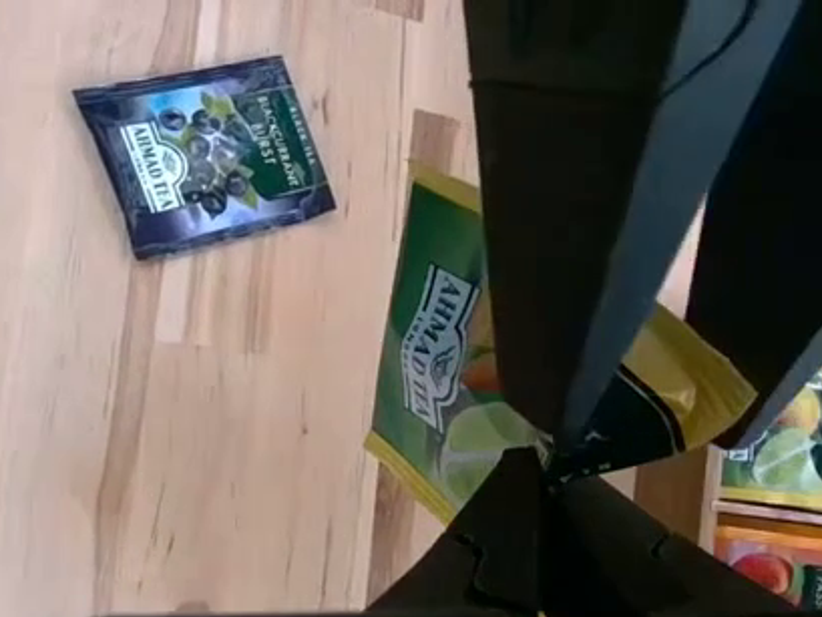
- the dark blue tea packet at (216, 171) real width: 74 mm.
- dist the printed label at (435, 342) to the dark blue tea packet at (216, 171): 171 mm.
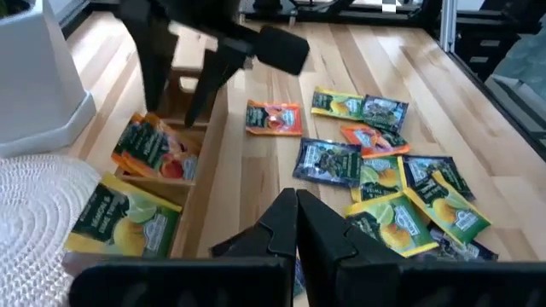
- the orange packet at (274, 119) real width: 74 mm.
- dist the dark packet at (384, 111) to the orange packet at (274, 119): 165 mm.
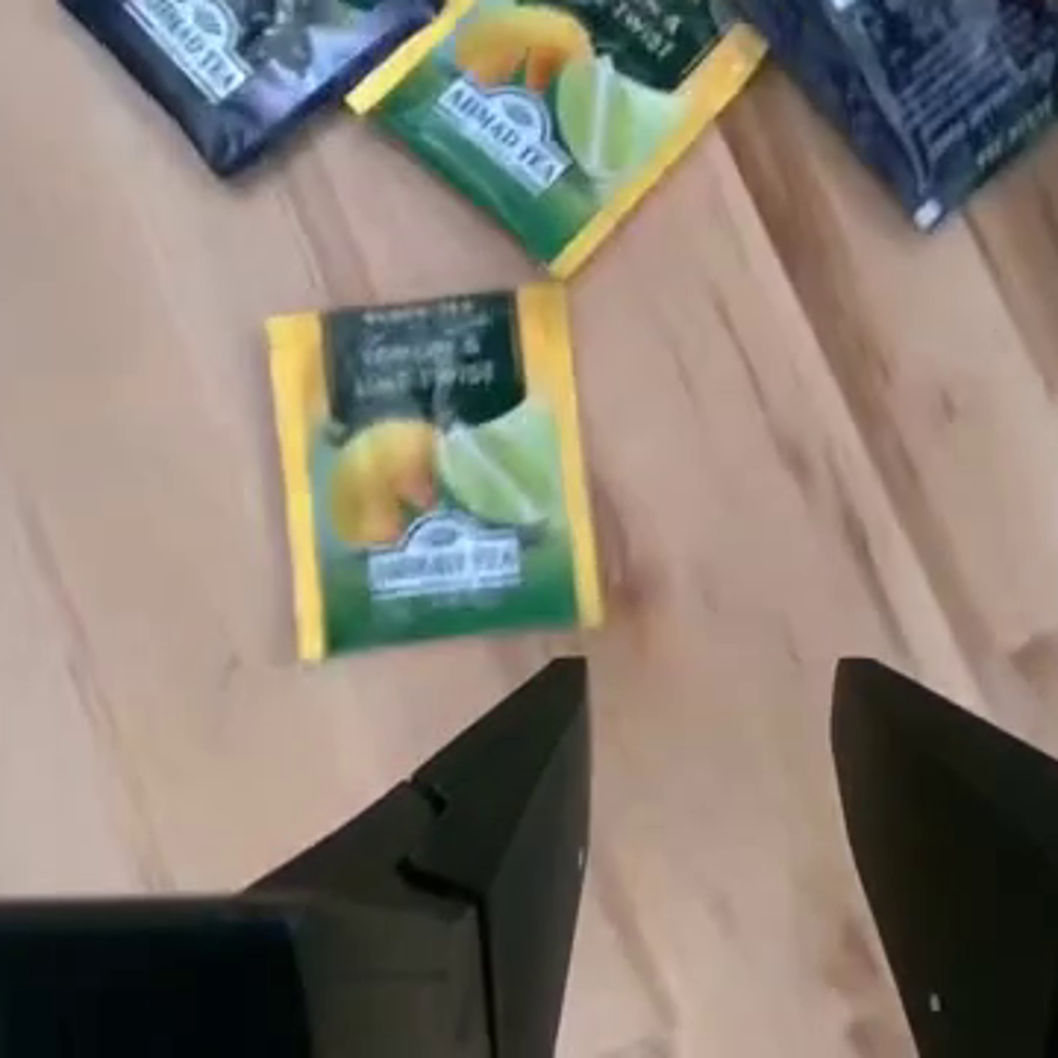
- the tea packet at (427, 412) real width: 64 mm.
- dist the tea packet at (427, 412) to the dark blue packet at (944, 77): 142 mm.
